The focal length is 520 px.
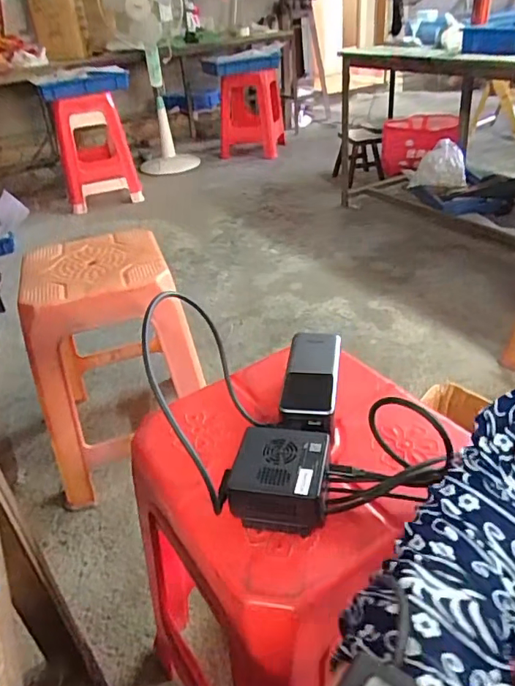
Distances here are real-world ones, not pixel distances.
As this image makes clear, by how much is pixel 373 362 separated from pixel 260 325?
16.36 inches

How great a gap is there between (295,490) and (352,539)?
6.9 cm

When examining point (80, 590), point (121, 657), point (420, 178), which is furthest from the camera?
point (420, 178)

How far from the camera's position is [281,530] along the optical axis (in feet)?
1.422

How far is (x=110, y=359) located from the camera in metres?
1.359

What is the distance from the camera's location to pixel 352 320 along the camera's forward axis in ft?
5.559

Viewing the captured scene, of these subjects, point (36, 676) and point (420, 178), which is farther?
point (420, 178)

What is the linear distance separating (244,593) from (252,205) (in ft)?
8.712

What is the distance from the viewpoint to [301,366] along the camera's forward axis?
1.776 feet

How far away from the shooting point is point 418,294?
1772 mm

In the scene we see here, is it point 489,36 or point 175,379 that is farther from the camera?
point 489,36

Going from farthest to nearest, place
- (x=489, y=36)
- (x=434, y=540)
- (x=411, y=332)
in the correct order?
(x=489, y=36), (x=411, y=332), (x=434, y=540)

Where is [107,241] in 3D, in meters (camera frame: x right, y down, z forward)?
(-0.323, -0.217, 1.123)

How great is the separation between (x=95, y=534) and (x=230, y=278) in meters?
1.181

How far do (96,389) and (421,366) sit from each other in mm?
931

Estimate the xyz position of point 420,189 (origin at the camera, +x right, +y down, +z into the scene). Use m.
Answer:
(0.820, -0.776, 2.636)

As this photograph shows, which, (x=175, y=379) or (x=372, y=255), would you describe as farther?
(x=372, y=255)

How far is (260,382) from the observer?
24.20 inches

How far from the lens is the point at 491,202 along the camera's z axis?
230.9 cm

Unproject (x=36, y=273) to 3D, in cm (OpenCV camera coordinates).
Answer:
(-43.3, -13.7, 102.3)

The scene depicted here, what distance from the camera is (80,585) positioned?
972mm

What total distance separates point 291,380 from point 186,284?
1.556 metres

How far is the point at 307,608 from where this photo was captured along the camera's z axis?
0.391m
